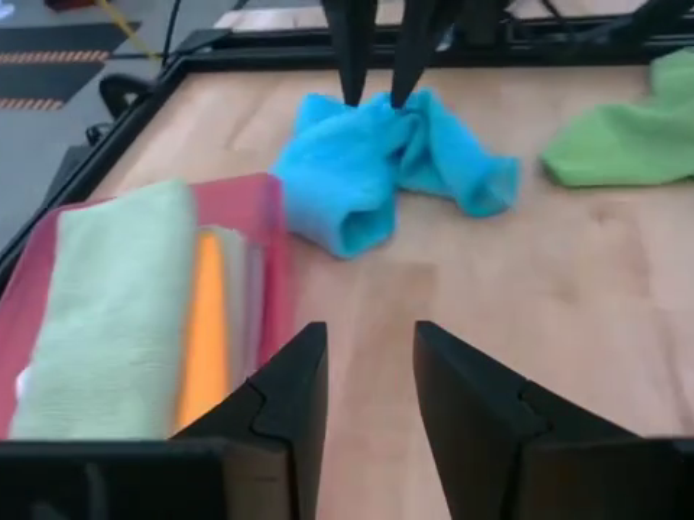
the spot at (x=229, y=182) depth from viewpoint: 13 inches
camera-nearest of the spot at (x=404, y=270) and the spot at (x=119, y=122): the spot at (x=404, y=270)
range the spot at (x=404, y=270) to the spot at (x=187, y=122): 13 inches
